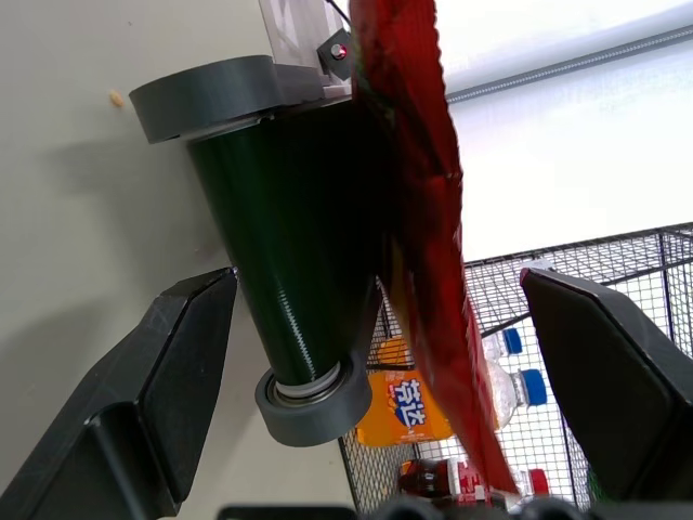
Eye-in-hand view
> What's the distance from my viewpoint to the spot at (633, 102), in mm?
The spot at (633, 102) sits about 712 mm away.
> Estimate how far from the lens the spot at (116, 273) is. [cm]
It's about 14.8 cm away.
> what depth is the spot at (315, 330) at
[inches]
5.2 in or so.
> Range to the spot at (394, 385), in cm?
About 35.2 cm.
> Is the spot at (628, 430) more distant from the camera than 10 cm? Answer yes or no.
No.
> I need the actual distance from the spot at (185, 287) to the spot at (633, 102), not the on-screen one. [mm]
857 mm or so.
